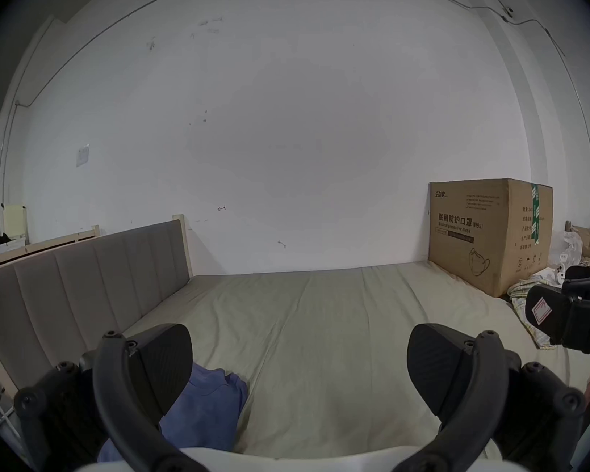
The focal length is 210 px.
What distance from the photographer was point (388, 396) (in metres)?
0.318

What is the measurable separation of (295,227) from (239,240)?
1.077ft

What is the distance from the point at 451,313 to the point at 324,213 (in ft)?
2.603

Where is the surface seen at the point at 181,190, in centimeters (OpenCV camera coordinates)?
(-68.3, -26.7, 109.8)

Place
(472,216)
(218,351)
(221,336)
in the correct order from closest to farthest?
(218,351) → (221,336) → (472,216)

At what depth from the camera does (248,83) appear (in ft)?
3.212

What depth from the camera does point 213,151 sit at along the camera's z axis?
106.0 cm

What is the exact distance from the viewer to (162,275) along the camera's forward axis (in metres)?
0.848

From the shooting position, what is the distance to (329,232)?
1139mm

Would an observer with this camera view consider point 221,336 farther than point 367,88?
No

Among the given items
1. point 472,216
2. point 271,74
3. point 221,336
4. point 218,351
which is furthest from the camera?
point 271,74

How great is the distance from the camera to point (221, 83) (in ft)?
3.195

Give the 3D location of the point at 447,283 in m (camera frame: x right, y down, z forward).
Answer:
(0.711, 0.228, 0.772)

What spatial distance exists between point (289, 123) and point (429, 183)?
915 mm

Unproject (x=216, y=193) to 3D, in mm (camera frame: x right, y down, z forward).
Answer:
(-446, -239, 1105)

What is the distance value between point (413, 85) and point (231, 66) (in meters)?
1.154

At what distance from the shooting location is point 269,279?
106.4cm

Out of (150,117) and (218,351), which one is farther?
(150,117)

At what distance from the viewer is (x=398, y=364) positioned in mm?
404

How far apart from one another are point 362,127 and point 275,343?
1132 millimetres

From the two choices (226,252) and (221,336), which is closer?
(221,336)

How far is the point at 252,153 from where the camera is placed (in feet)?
3.490

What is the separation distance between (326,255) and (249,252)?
0.444 meters
